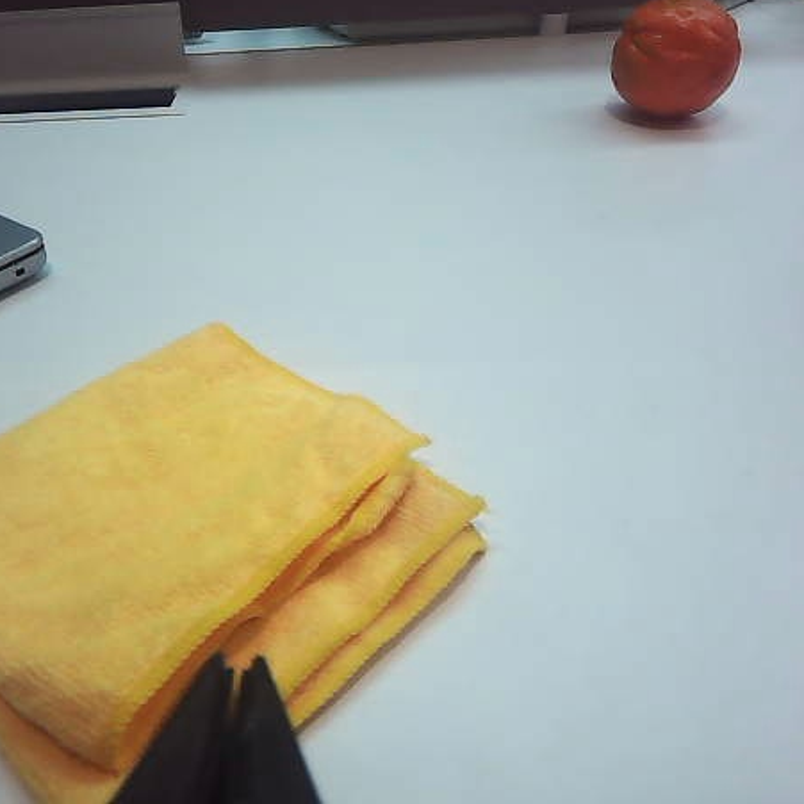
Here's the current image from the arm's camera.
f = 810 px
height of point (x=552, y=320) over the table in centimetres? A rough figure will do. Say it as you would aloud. zero centimetres
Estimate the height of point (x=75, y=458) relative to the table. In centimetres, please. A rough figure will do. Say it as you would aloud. two centimetres
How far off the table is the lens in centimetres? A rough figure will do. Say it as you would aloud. twenty-one centimetres
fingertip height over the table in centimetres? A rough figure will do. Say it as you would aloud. twelve centimetres
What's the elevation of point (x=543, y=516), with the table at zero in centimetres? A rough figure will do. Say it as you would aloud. zero centimetres
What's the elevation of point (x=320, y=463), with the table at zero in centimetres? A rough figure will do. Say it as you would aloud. two centimetres
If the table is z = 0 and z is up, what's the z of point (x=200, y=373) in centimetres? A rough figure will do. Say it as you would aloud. two centimetres
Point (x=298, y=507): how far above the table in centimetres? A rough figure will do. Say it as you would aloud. two centimetres
